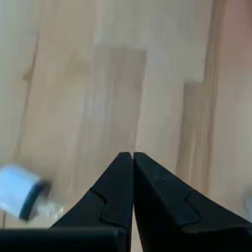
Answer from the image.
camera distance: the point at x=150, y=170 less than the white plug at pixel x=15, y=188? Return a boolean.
True
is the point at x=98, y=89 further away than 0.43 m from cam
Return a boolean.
False
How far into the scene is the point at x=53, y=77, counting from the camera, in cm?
23.5 cm
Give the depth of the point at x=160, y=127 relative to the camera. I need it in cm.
22.9 cm
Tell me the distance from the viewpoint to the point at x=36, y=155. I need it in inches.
9.3 in
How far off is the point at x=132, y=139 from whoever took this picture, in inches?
9.1 in
